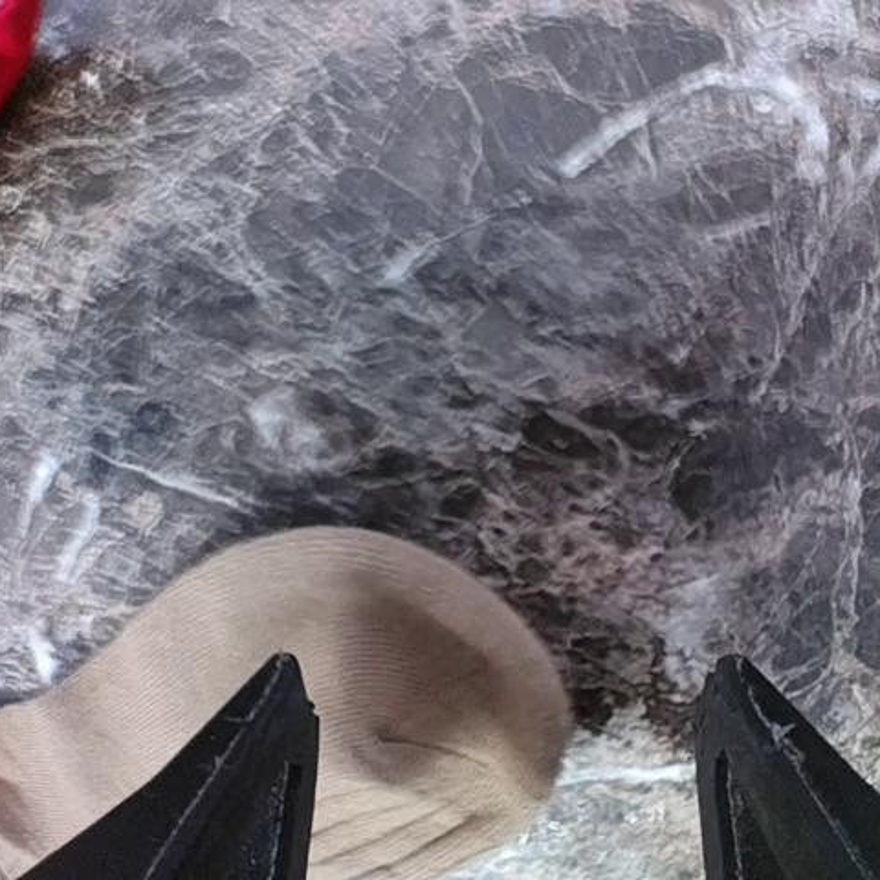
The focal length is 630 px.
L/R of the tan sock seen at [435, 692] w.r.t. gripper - Left
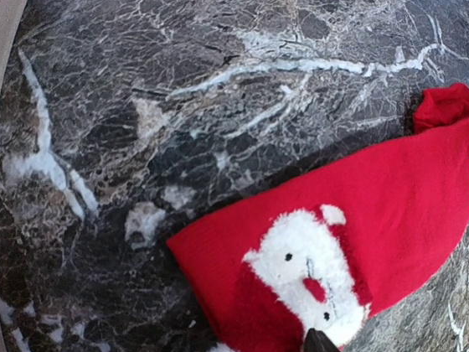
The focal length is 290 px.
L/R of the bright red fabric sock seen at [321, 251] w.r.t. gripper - Right
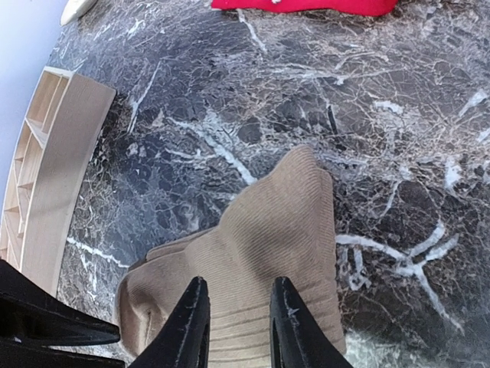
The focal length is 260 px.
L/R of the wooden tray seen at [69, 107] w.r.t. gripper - Left
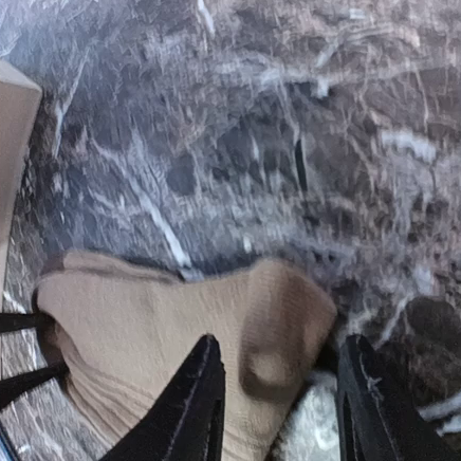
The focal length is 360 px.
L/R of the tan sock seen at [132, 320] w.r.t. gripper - Left
